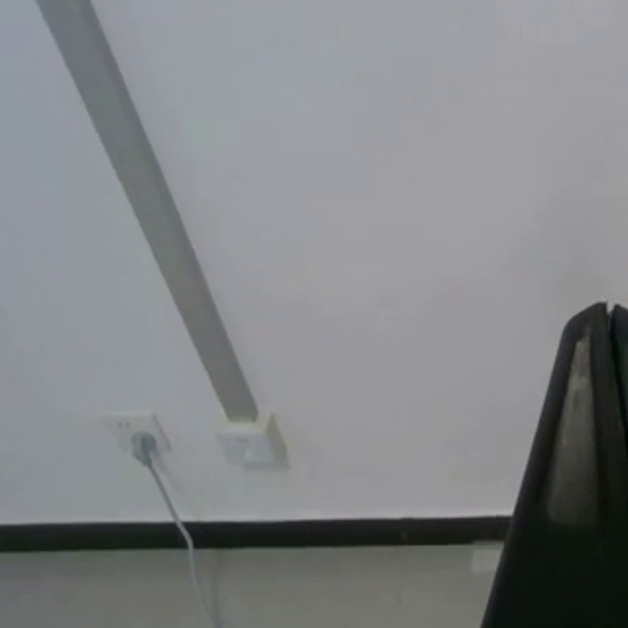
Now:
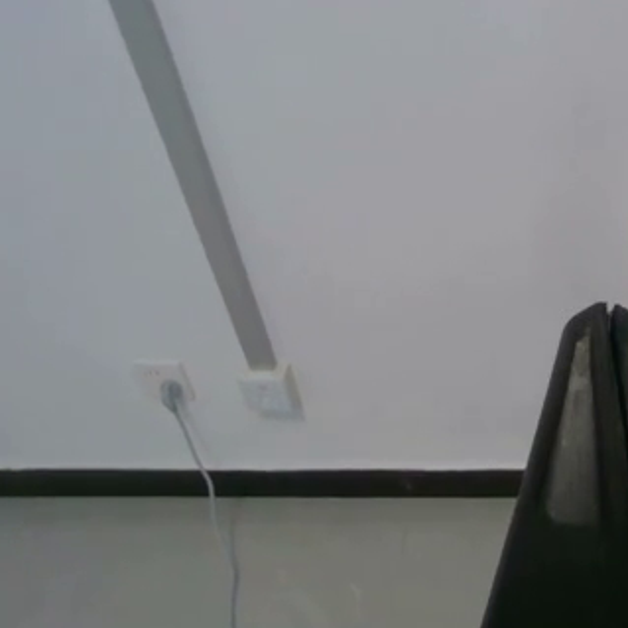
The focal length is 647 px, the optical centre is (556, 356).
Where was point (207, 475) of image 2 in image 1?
[184, 527]
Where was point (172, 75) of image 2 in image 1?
[126, 110]
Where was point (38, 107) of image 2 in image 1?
out of view
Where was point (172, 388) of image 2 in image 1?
[145, 440]
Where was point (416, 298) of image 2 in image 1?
[407, 343]
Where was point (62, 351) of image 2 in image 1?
[22, 403]
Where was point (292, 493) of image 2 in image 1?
[279, 544]
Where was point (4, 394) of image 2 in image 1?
out of view
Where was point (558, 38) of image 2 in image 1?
[560, 62]
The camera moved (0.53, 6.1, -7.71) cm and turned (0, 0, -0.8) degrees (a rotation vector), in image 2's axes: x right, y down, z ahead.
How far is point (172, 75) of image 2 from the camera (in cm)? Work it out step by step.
Same point in image 1: (126, 110)
Lens distortion: small
Corrected for the turn = (126, 110) rotated by (0, 0, 0.8) degrees = (129, 104)
Parallax in x = 129 - 172 = -43 px
Pixels from centre = 129 - 556 = -427 px
Depth = (focal length × move right - pixels from centre × move ahead) / parallax = (647 × 0.53 - (-427) × (-7.71)) / (-43) = (342.91 - 3292.17) / (-43) = -2949.26 / (-43) = 68.6 cm
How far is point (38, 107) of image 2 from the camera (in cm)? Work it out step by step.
Same point in image 1: out of view, so can't triangulate
Estimated depth ≈ 71.1 cm
